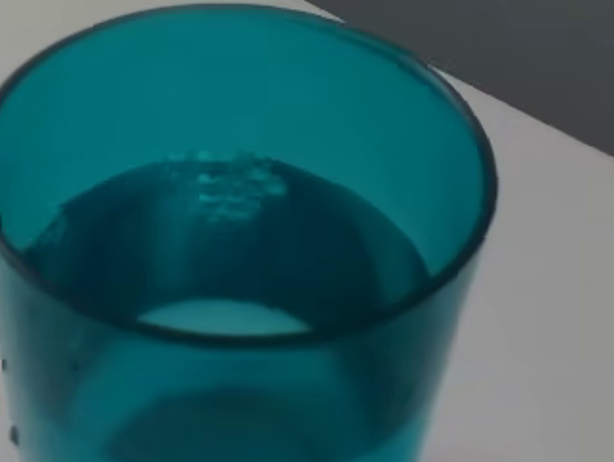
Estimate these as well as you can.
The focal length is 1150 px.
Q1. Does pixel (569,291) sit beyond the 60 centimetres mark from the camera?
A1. no

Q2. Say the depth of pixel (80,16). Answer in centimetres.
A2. Its depth is about 35.4 centimetres.

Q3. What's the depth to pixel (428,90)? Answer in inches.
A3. Roughly 7.2 inches from the viewpoint.

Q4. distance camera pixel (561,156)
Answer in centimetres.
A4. 33.0 centimetres, roughly.

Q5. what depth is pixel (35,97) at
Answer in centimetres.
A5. Pixel (35,97) sits about 17.1 centimetres away.

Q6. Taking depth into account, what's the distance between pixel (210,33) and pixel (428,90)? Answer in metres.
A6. It's about 0.036 metres.

